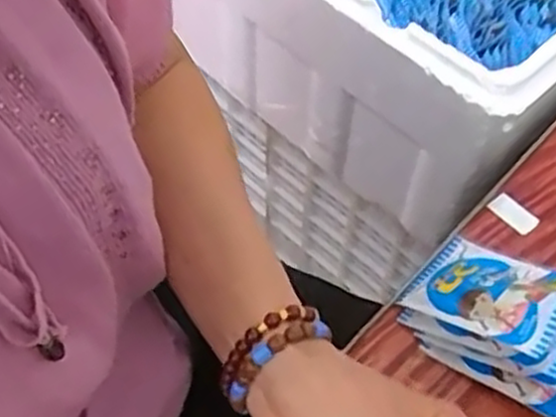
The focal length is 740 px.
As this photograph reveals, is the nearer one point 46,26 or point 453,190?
point 46,26

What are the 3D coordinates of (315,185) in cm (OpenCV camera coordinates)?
(4.7, -2.9, 92.9)

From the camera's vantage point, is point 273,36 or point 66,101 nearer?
point 66,101

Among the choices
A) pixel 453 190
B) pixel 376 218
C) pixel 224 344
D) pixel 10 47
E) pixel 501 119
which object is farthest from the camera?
pixel 376 218

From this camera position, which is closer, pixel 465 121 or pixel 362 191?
pixel 465 121

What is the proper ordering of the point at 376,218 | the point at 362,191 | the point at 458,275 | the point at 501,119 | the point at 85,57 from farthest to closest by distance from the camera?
1. the point at 376,218
2. the point at 362,191
3. the point at 501,119
4. the point at 458,275
5. the point at 85,57

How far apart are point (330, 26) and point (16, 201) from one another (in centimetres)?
39.3

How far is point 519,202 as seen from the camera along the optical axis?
517mm

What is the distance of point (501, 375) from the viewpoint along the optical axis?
43.6cm

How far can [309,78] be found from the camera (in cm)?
67.8

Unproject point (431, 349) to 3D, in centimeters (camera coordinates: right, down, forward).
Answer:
(9.5, 8.7, 46.0)

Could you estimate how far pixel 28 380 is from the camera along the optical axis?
0.312 metres

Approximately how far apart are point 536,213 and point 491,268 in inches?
2.59

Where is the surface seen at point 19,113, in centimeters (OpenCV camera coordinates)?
(-9.1, -3.3, 25.9)

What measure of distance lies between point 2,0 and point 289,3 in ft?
1.334

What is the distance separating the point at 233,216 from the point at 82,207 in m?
0.116

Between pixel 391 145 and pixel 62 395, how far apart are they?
15.48 inches

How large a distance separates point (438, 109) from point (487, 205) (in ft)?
0.291

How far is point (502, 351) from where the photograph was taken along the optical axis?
42.5cm

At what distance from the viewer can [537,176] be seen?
53.3 centimetres

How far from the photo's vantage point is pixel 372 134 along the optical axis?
2.166ft

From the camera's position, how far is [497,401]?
44.2 centimetres

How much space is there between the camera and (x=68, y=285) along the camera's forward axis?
316 millimetres
